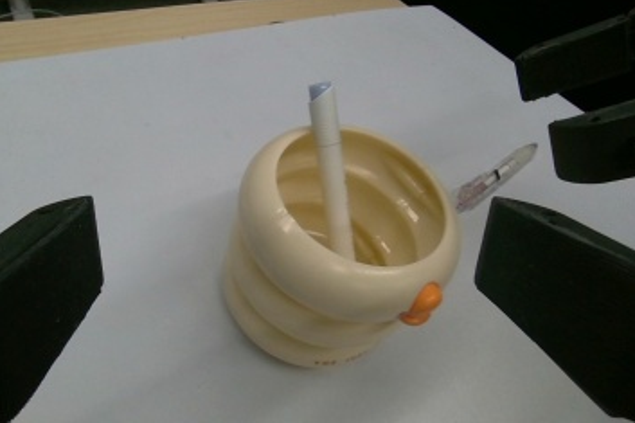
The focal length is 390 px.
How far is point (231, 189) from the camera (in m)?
0.284
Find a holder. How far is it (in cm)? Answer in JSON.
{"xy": [304, 288], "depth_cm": 15.3}
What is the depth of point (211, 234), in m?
0.258
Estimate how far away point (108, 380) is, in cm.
19.4
